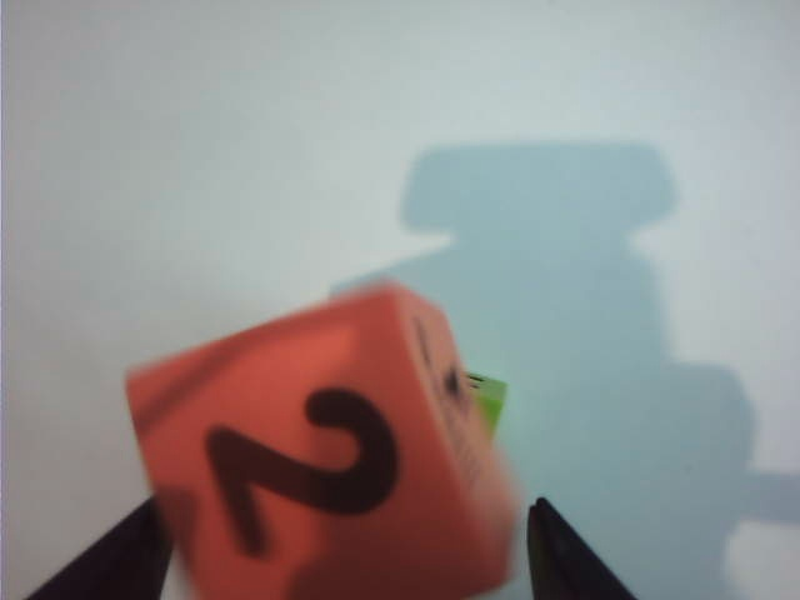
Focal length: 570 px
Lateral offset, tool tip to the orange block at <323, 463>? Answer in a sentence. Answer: I'd say 4 mm left.
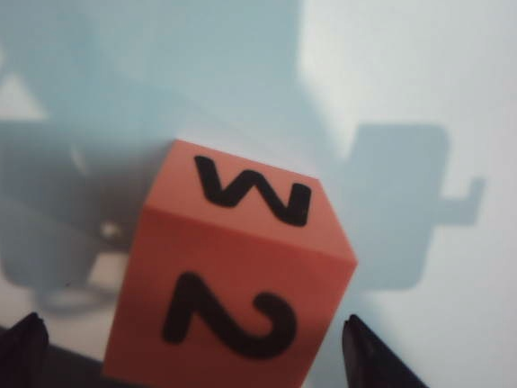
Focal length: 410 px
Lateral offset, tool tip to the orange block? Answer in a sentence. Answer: I'd say 11 mm right.
